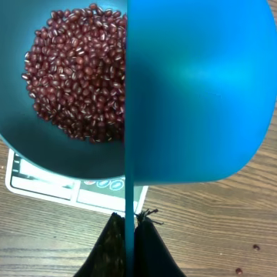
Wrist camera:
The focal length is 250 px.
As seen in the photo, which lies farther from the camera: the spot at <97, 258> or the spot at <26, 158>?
spot at <26, 158>
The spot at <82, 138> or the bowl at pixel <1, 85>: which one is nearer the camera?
bowl at pixel <1, 85>
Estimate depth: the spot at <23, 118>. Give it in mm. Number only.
204
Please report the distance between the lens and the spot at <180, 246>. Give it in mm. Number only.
312
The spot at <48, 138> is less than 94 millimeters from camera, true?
nope
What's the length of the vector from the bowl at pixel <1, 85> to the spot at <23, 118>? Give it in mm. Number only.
30
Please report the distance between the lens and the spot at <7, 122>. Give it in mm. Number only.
185
